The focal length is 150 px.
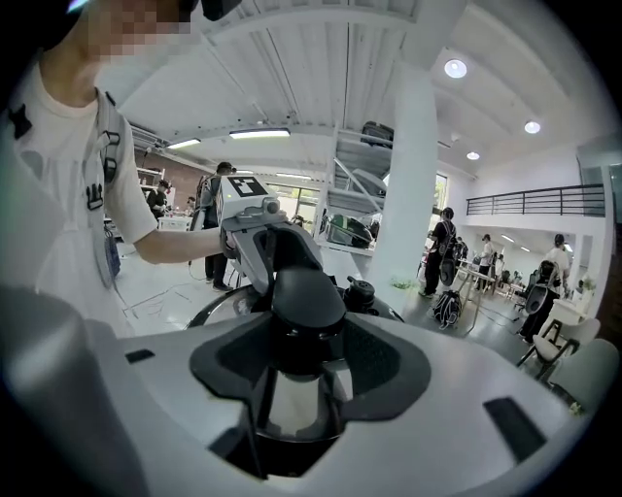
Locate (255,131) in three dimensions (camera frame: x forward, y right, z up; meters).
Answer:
(2.130, -0.970, 1.972)

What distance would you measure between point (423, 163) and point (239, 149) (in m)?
4.766

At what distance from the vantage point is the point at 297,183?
5112mm

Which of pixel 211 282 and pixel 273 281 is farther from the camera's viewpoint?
pixel 211 282

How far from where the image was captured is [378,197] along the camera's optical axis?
1017 mm

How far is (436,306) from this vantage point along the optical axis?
151.2 centimetres

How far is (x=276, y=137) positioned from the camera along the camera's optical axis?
116.93 inches

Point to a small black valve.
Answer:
[360, 291]

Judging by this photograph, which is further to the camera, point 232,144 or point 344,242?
point 232,144

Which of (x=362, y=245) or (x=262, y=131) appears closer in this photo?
(x=362, y=245)

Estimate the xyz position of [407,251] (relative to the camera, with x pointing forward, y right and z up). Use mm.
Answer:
(782, 581, -52)

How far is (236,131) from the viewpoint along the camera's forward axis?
2.196 meters

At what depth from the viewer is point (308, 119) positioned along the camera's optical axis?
6.968ft

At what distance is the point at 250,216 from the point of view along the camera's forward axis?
195 mm

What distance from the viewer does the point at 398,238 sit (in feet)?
2.578

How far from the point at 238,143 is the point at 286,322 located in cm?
471.9

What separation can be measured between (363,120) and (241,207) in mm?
2706

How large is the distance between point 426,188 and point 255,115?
117.49 inches
